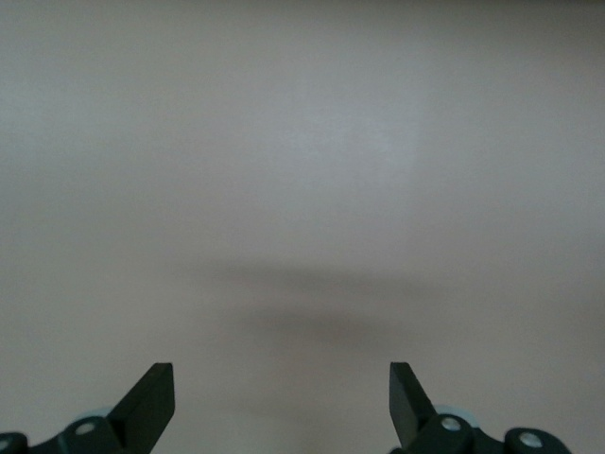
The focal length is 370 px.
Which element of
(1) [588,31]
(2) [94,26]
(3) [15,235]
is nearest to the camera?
(1) [588,31]

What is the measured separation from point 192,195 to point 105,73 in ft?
0.771

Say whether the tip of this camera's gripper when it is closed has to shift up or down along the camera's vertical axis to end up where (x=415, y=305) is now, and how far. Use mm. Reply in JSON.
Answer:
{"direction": "down", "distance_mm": 52}

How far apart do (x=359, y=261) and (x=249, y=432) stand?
34.6 centimetres

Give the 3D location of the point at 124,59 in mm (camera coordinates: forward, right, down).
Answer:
(567, -283, -268)

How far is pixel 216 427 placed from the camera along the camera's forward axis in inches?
24.33

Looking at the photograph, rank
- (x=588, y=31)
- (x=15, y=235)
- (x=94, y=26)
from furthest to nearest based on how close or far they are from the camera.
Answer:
(x=15, y=235), (x=94, y=26), (x=588, y=31)

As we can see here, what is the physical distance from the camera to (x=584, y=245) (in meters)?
0.538

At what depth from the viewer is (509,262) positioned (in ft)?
1.802

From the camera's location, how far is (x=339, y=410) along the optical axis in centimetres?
59.6

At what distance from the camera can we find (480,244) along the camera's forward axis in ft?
1.805

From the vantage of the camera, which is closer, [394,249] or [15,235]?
[394,249]

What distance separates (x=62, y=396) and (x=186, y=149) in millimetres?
485

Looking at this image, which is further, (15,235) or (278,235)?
(15,235)

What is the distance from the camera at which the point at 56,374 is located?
63.3 cm

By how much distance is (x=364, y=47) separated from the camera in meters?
0.535

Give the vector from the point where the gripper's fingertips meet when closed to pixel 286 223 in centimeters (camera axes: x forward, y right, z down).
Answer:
(40.8, -1.9, -7.4)

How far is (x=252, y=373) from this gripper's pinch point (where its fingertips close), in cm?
47.7

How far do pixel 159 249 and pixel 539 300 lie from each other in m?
0.599

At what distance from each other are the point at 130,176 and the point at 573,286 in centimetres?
70.5

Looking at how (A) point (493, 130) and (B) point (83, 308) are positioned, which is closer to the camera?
(A) point (493, 130)

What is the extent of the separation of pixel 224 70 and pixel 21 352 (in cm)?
59.5

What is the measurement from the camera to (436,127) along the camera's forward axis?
0.538 metres

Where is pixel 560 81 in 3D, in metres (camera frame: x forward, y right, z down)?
(0.517, 0.363, -0.213)

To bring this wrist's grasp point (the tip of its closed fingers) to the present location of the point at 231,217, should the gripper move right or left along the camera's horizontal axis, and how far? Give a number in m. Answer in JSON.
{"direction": "left", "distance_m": 0.107}

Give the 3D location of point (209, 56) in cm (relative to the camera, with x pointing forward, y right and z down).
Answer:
(55.5, -14.6, -26.6)

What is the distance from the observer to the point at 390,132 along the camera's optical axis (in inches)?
21.44
